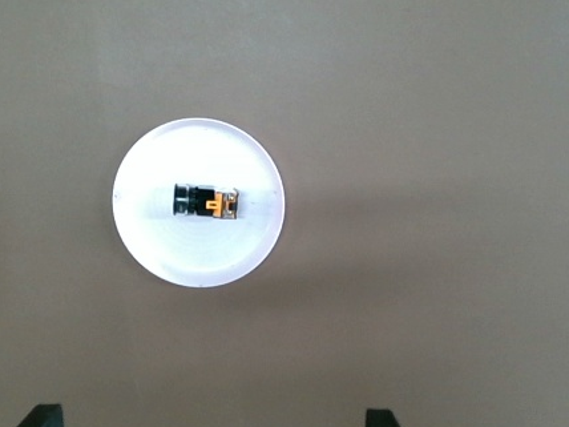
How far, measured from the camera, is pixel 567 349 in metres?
0.631

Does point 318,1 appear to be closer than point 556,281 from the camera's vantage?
Yes

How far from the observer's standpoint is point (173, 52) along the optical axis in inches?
21.17

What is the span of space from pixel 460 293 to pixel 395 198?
139 millimetres

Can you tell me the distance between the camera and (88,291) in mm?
581

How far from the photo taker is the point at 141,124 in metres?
0.549

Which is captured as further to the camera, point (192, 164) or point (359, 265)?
point (359, 265)

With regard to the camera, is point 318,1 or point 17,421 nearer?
point 318,1

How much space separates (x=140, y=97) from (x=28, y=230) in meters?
0.197

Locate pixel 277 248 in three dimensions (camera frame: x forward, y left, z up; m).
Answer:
(0.585, 0.009, -0.040)

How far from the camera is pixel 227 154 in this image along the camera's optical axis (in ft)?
1.833

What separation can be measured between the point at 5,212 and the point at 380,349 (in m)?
0.461

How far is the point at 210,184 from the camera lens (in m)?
0.564

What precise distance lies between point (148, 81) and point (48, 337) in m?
0.320

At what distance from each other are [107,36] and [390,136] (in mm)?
317

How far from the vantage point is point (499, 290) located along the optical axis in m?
0.611

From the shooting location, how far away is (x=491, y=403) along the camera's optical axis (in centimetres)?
63.9

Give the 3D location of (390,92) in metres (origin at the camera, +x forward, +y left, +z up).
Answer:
(0.560, -0.111, 0.128)

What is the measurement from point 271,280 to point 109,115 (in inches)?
10.05

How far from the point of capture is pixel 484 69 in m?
0.561

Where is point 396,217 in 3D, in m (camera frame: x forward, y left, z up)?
(0.587, -0.125, -0.005)
